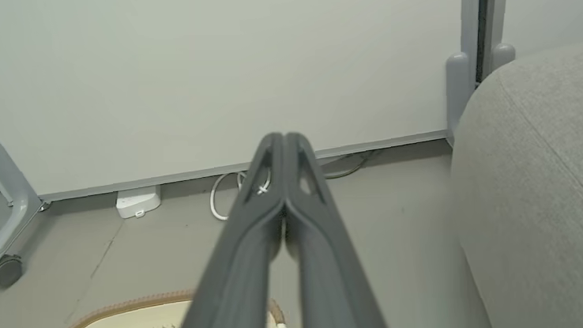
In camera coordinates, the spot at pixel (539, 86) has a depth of 14.3 inches.
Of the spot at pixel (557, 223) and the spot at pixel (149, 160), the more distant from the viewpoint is the spot at pixel (149, 160).
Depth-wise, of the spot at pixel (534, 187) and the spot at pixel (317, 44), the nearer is the spot at pixel (534, 187).
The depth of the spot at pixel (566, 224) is 10.6 inches.
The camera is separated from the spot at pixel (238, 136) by 30.5 inches.
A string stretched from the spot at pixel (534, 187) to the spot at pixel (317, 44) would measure 17.4 inches.
